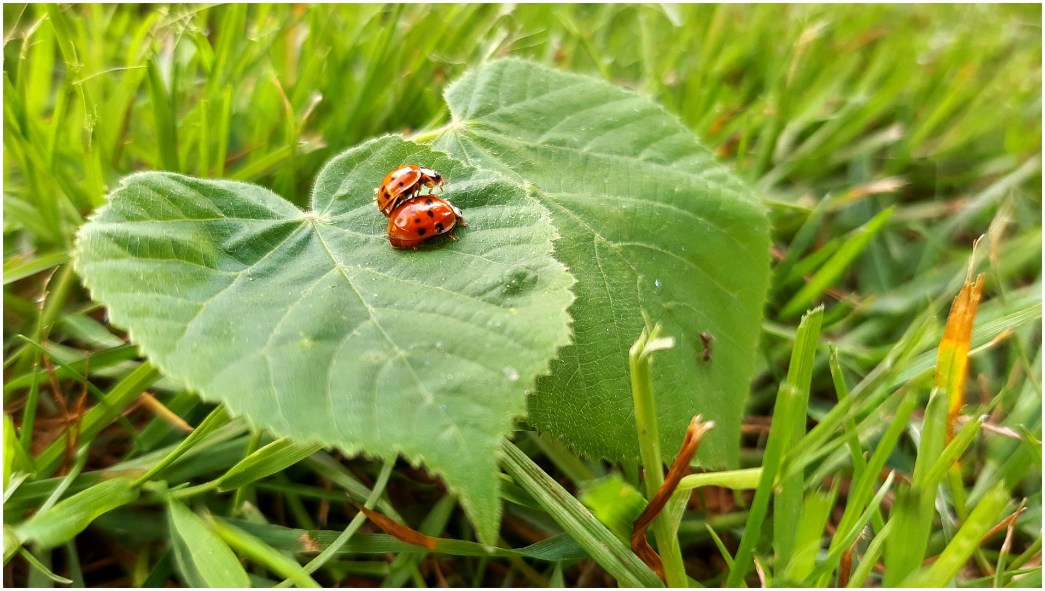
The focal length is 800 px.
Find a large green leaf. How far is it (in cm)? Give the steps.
Location: (342, 307)
Opposite edges: (79, 245), (547, 358)
Apparent size = sqrt((547 - 79)**2 + (358 - 245)**2) = 481 px
Physical size ~ 4.1 cm
Distance from the camera = focal length * physical size / apparent size = 800 * 4.1 / 481 = 6.8 cm
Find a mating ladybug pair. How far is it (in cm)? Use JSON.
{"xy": [415, 206], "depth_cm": 7.4}
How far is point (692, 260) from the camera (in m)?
0.09
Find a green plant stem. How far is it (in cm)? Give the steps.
Location: (653, 450)
Opposite edges: (643, 330), (672, 586)
Apparent size = sqrt((672 - 643)**2 + (586 - 330)**2) = 258 px
Physical size ~ 2.3 cm
Distance from the camera = focal length * physical size / apparent size = 800 * 2.3 / 258 = 7.1 cm
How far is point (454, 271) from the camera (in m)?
0.07
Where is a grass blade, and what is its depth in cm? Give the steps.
Location: (778, 445)
Opposite edges: (739, 585), (818, 307)
Apparent size = sqrt((818 - 739)**2 + (585 - 307)**2) = 289 px
Physical size ~ 2.6 cm
Distance from the camera = focal length * physical size / apparent size = 800 * 2.6 / 289 = 7.2 cm
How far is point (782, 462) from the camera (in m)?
0.07
